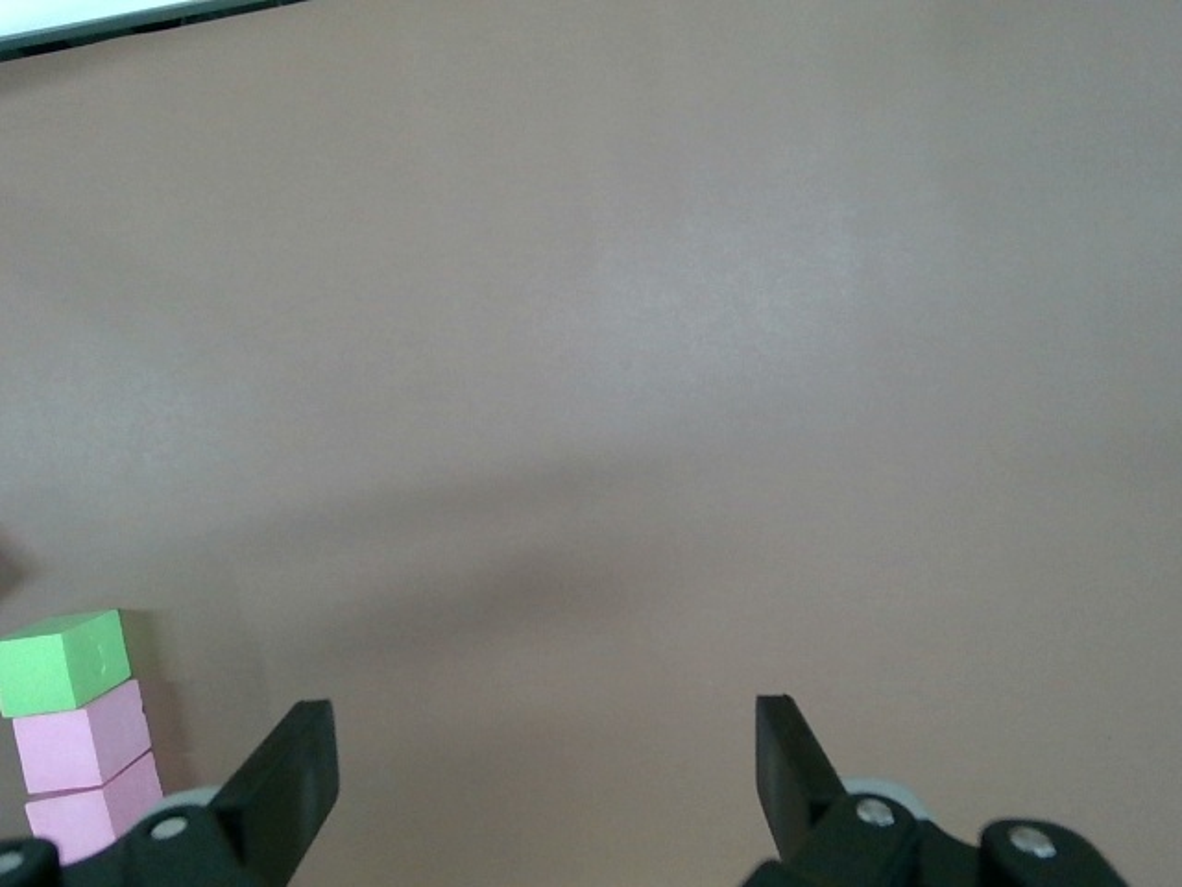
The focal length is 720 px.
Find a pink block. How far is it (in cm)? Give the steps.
Pixel: (71, 749)
Edges: (74, 710), (98, 784)
Size in pixels = sqrt((98 - 74)^2 + (784 - 710)^2) = 78 px
Physical size: about 6.1 cm
Distance = focal length * physical size / size in pixels = 720 * 6.1 / 78 = 56.3 cm
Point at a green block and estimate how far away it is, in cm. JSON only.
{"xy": [63, 660], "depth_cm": 53.7}
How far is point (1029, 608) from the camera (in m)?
0.568
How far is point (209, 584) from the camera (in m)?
0.595
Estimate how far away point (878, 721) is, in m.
0.582
